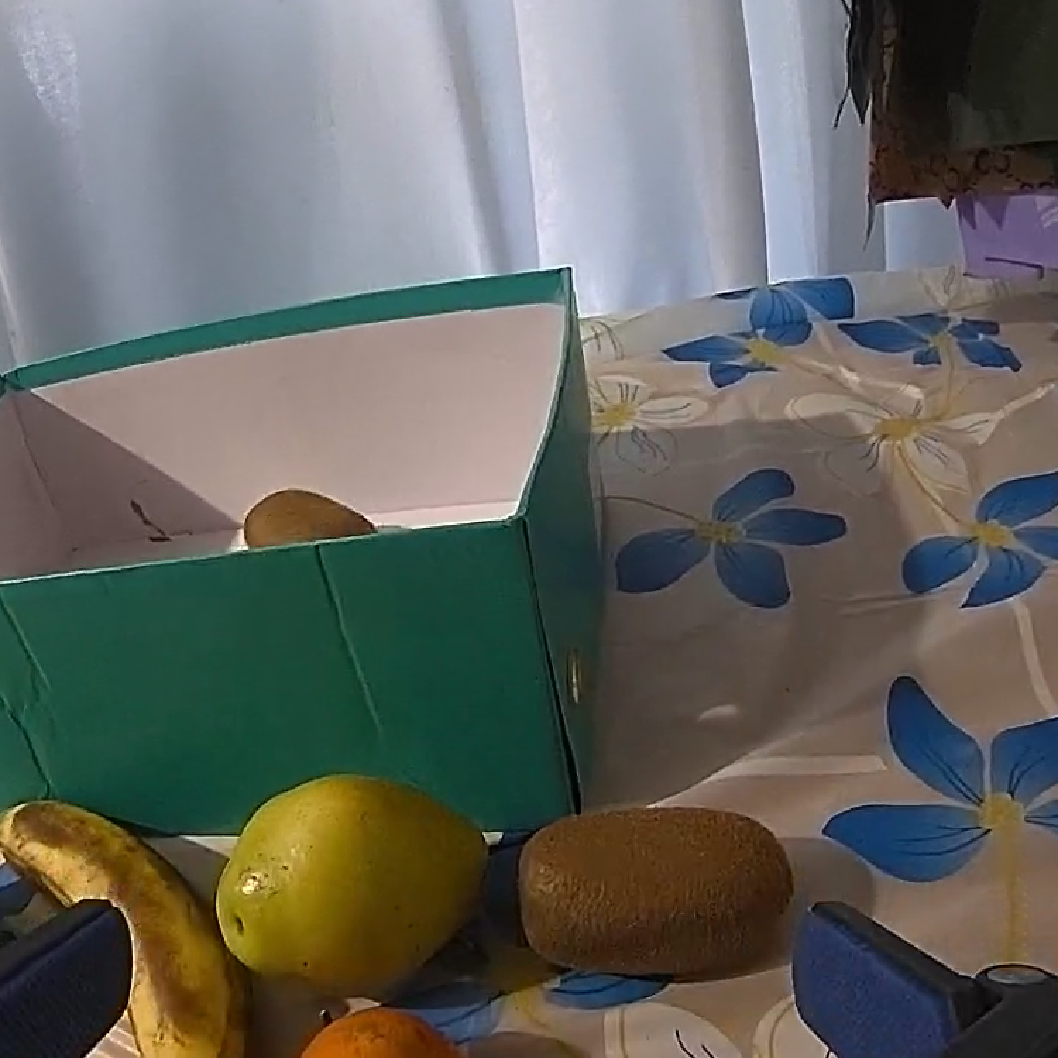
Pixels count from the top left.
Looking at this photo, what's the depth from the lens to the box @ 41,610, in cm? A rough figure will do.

About 29cm

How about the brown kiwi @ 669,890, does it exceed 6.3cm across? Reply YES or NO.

NO

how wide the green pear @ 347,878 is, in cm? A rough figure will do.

About 6cm

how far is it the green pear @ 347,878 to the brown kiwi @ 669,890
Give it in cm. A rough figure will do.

About 8cm

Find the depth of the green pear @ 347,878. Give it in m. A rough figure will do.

About 0.25m

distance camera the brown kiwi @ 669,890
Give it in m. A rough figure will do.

About 0.25m

